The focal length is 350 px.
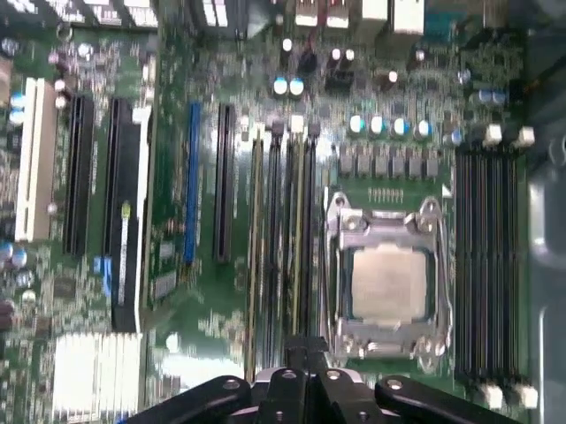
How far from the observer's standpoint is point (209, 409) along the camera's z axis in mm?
90

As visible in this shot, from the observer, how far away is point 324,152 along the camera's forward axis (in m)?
0.209

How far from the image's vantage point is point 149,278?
0.131 meters

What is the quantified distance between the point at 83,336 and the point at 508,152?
10.40 inches

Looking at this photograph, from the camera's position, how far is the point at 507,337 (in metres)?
0.207

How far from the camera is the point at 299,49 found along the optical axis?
8.23 inches

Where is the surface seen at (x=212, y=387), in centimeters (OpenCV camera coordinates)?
(-1.9, 4.8, 9.8)

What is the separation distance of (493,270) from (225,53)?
0.680 feet

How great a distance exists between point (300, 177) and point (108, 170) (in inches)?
4.23

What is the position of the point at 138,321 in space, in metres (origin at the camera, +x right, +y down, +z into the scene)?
(-0.054, 0.039, 0.132)

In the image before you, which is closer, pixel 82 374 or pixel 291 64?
pixel 82 374

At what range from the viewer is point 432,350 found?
202 millimetres

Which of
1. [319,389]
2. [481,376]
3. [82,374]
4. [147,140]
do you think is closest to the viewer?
[319,389]

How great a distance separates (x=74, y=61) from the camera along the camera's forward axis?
0.662 ft

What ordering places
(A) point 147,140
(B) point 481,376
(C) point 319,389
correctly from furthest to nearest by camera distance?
(B) point 481,376 → (A) point 147,140 → (C) point 319,389

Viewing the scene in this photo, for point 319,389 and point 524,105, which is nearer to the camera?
point 319,389

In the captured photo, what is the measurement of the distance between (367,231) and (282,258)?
5.1cm

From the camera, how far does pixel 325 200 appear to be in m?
0.203

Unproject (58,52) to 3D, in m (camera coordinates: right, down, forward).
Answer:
(-0.130, -0.096, 0.201)

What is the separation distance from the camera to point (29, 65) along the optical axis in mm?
200

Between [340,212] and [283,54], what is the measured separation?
0.324 feet

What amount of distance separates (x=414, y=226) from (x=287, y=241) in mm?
75

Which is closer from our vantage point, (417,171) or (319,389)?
(319,389)
